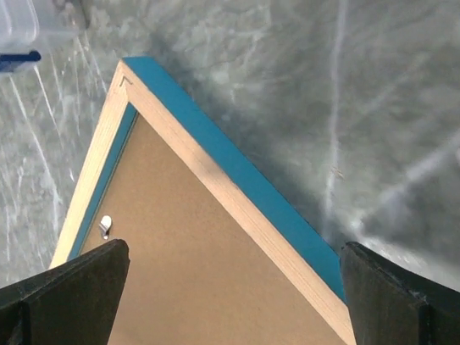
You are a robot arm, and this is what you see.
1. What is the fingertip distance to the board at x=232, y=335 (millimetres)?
91
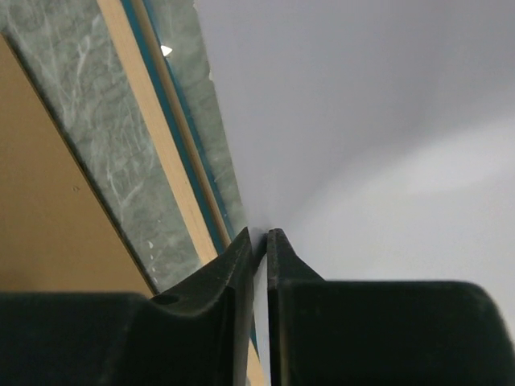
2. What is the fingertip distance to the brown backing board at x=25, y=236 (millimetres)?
243
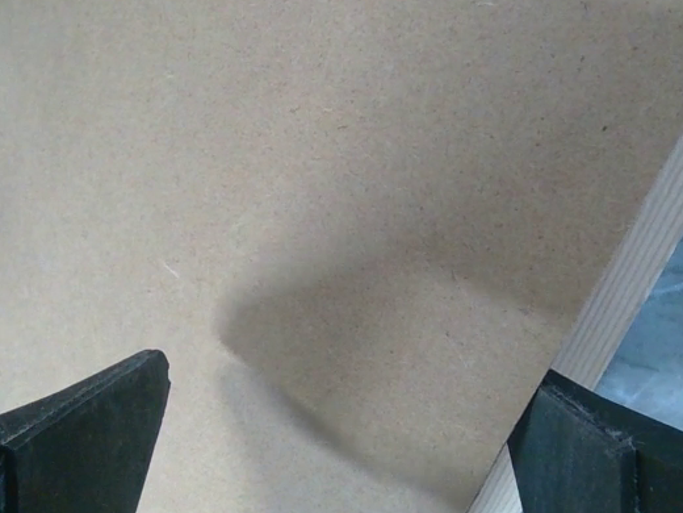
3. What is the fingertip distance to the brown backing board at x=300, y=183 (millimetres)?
48
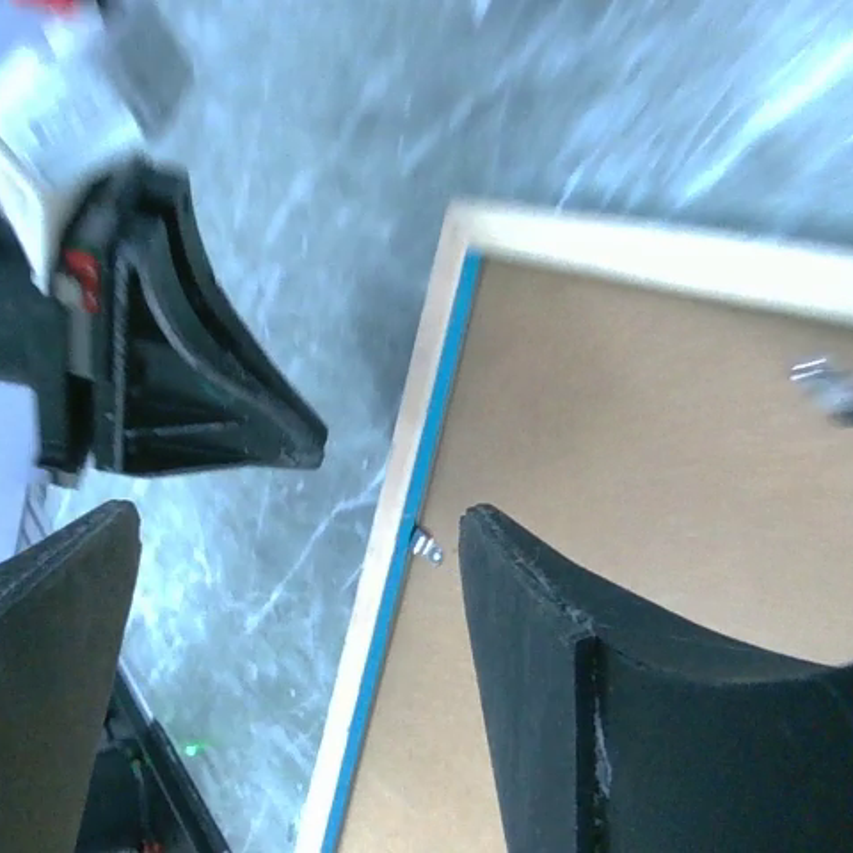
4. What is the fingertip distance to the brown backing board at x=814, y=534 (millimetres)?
143
